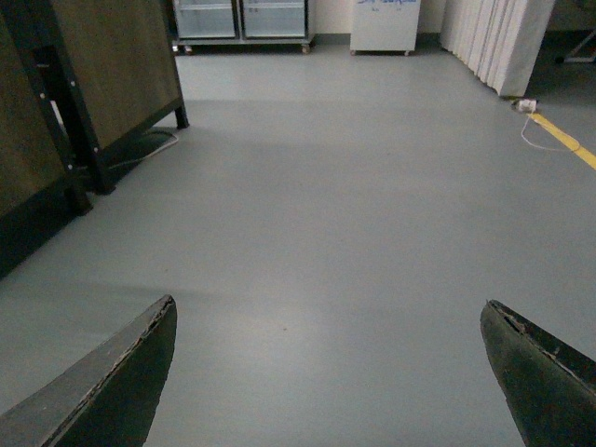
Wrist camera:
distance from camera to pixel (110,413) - 7 cm
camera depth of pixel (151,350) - 8 cm
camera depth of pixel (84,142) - 116 cm
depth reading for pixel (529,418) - 8 cm
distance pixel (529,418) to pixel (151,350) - 9 cm
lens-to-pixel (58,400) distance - 6 cm
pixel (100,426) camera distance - 7 cm
